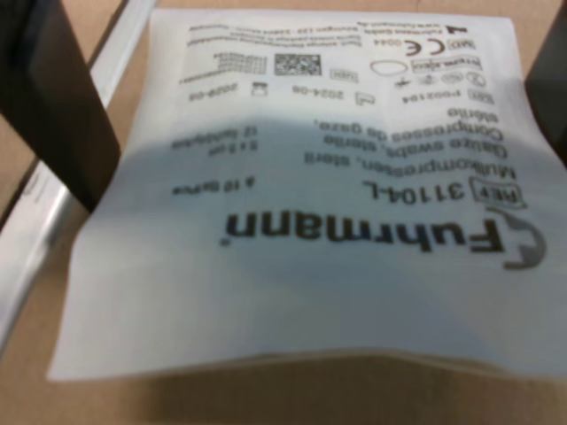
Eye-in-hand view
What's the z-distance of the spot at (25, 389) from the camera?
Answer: 90 mm
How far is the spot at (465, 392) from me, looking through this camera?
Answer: 97 mm
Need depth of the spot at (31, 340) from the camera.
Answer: 95 mm
